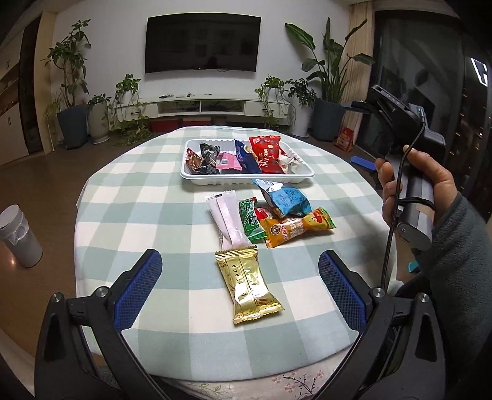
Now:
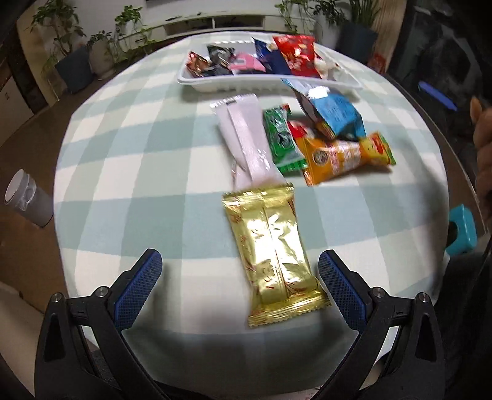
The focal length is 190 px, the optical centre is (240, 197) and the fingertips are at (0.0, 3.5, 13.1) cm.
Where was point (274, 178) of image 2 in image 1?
[245, 244]
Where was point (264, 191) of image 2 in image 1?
[239, 250]
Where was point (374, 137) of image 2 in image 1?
[315, 211]
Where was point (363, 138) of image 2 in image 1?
[308, 214]
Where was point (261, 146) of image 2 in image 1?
[238, 225]
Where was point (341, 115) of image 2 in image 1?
[289, 201]
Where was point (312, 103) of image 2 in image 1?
[270, 195]
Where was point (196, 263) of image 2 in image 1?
[198, 292]
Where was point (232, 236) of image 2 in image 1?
[221, 277]
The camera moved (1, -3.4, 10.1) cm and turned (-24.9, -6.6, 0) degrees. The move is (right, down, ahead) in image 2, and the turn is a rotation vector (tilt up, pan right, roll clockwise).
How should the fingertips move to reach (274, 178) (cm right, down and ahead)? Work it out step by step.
Same point in image 1: (245, 244)
Lens distortion: too large to triangulate
Depth by eye: about 15.2 cm
Right of the camera = (x - centre x) * depth / focal length = (274 - 240) * 15.2 / 190 = 2.7 cm
Down from the camera = (y - centre y) * depth / focal length = (178 - 197) * 15.2 / 190 = -1.5 cm
Offset = (right, down, depth) - fingertips = (2.7, -1.5, 15.2) - (0.0, 3.5, 13.1) = (2.7, -5.0, 2.1) cm
Is that point where the fingertips would close? no
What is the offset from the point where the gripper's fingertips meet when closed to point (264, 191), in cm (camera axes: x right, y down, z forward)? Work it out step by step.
Same point in image 1: (239, 250)
Lens distortion: small
With the camera's turn undone = (239, 250) rotated by (24.9, 6.6, 0) degrees = (261, 166)
Disparity in y = 166 - 191 = -25 px
Pixels from centre = 166 - 197 = -31 px
Depth = (focal length * move down - pixels from centre * move ahead) / disparity = (190 * (-3.4) - (-31) * 10.1) / (-25) = (-646 - (-313.1)) / (-25) = -332.9 / (-25) = 13.3 cm
Right of the camera = (x - centre x) * depth / focal length = (264 - 240) * 13.3 / 190 = 1.7 cm
Down from the camera = (y - centre y) * depth / focal length = (191 - 197) * 13.3 / 190 = -0.4 cm
Offset = (right, down, depth) - fingertips = (1.7, -0.4, 13.3) - (0.0, 3.5, 13.1) = (1.7, -3.9, 0.2) cm
Is that point where the fingertips would close? no
